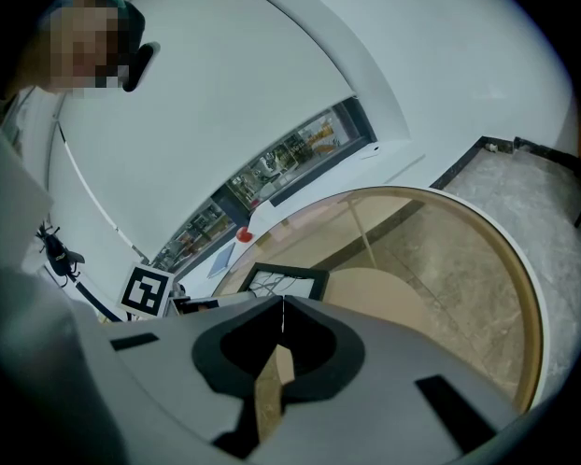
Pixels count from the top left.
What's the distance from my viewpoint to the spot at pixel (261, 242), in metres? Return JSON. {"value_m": 0.457}
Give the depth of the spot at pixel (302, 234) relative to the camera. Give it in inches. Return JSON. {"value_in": 17.8}
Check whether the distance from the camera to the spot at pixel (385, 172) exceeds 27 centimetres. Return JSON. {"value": true}
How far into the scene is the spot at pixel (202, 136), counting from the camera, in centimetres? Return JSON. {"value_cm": 50.6}
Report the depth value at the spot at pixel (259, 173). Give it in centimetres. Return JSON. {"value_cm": 101.2}
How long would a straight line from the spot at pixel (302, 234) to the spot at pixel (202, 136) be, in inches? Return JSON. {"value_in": 24.7}
